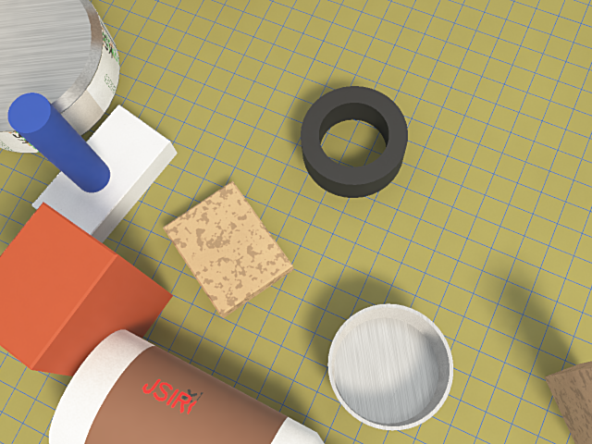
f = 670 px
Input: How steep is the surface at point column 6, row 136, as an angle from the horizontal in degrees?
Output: 90 degrees
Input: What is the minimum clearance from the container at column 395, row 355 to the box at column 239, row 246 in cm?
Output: 3.7 centimetres
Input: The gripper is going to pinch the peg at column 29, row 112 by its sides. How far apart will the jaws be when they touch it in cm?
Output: 1.7 centimetres
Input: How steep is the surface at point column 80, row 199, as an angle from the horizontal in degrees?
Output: 0 degrees
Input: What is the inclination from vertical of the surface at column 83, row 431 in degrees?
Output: 65 degrees
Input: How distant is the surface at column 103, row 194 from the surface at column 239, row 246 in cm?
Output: 6.9 centimetres
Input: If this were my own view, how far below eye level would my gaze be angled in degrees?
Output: 73 degrees
